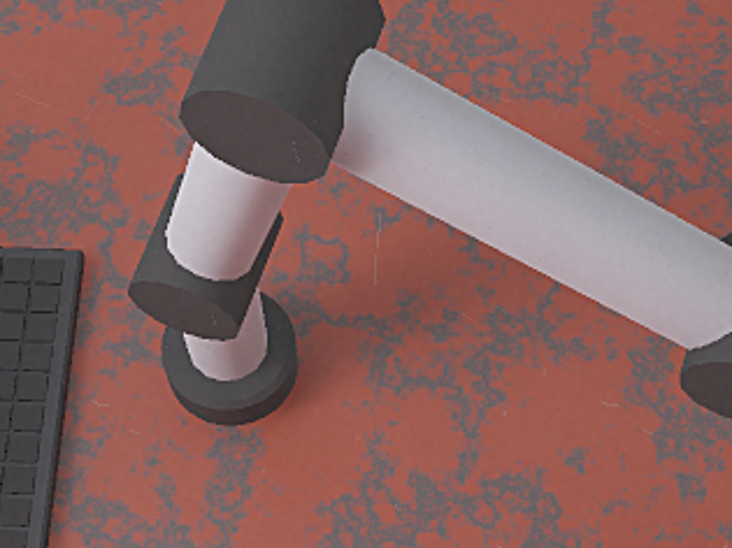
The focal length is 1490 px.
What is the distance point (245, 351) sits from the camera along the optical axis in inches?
32.50

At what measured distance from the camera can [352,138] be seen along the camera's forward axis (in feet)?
1.855

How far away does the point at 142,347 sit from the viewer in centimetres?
90.0

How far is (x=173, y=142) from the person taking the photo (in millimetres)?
961

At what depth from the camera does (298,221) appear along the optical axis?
3.071 feet

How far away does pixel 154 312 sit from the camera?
760 millimetres

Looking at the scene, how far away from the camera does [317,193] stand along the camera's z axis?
944 mm

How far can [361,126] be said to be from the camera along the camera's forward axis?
1.848 feet
